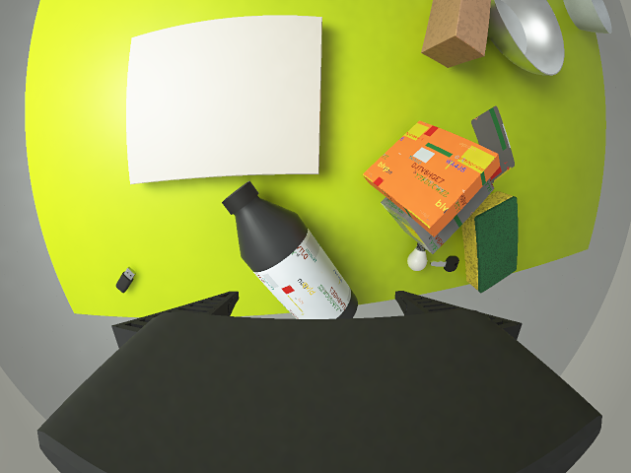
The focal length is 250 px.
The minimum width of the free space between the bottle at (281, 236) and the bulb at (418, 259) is 71 millimeters.
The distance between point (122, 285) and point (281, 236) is 218 millimeters.
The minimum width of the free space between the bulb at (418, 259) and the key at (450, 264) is 18 millimeters.
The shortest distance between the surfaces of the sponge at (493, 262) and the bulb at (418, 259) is 56 millimeters.
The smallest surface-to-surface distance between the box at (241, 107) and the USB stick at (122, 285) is 102 millimeters.
